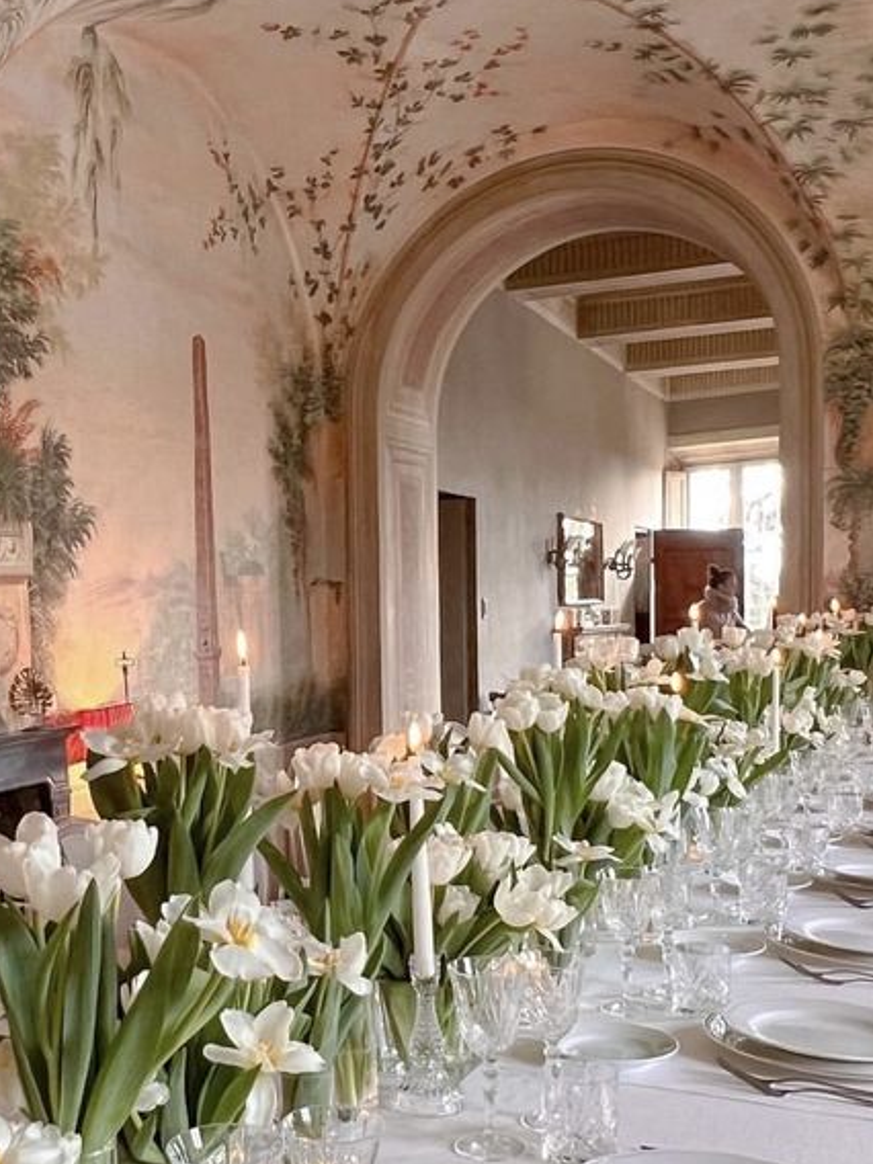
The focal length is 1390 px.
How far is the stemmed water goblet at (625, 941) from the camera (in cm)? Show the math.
Edge pixels: (634, 875), (609, 1012)
Real size ~ 23.1 cm
Apparent size = sqrt((634 - 609)**2 + (1012 - 875)**2) = 139 px
Distance = focal length * real size / apparent size = 1390 * 23.1 / 139 = 231.0 cm
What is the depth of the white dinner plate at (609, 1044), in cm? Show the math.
Edge pixels: (568, 1032), (671, 1057)
Real size ~ 15.9 cm
Apparent size = sqrt((671 - 568)**2 + (1057 - 1032)**2) = 106 px
Distance = focal length * real size / apparent size = 1390 * 15.9 / 106 = 208.5 cm
